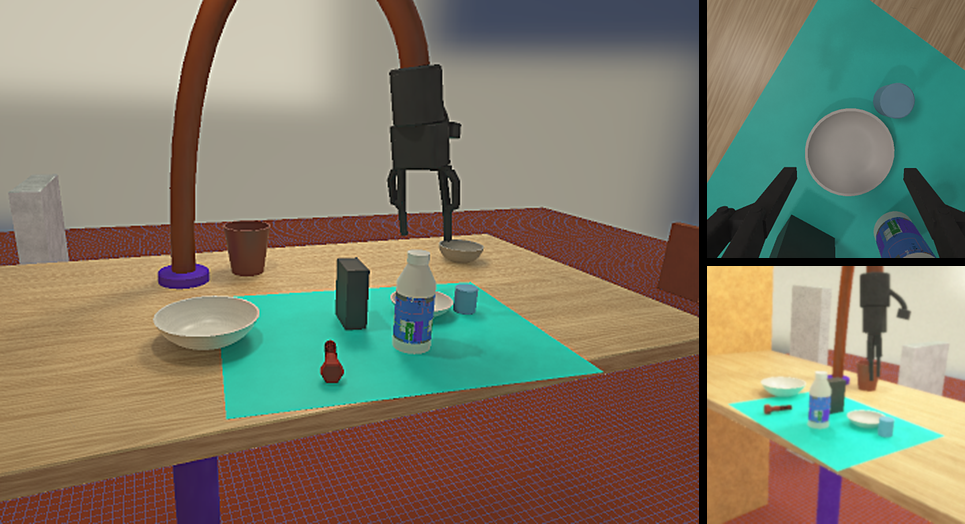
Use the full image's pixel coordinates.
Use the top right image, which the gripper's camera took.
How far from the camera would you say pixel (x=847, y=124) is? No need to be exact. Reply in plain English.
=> That's 27 centimeters.
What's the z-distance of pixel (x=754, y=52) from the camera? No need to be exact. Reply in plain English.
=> Roughly 26 centimeters.
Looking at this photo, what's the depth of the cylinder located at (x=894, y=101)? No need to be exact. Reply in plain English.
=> Close to 23 centimeters.
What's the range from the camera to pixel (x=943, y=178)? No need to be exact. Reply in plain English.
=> It's about 29 centimeters away.
